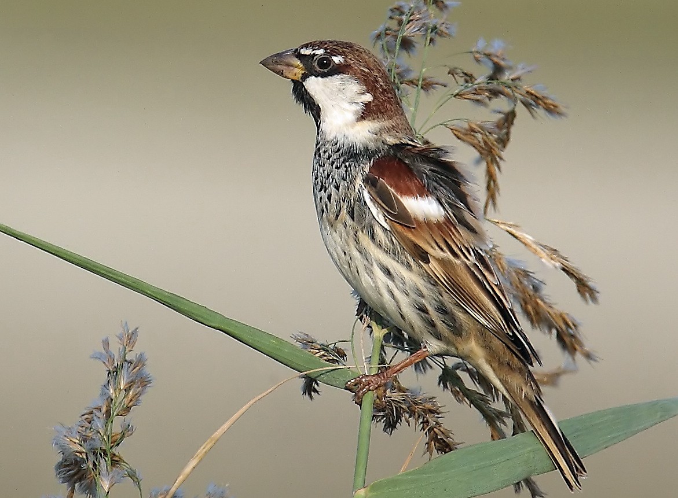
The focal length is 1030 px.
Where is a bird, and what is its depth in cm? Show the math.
Location: (409, 229)
Endpoints: (301, 47), (569, 487)
Span in the image = sqrt((569 - 301)^2 + (487 - 47)^2) = 515 px
True span ≈ 14.5 cm
Distance = focal length * true span / span in the image = 1030 * 14.5 / 515 = 29.0 cm
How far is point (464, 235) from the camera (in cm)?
29.1
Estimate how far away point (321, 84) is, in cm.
30.5
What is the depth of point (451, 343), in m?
0.290
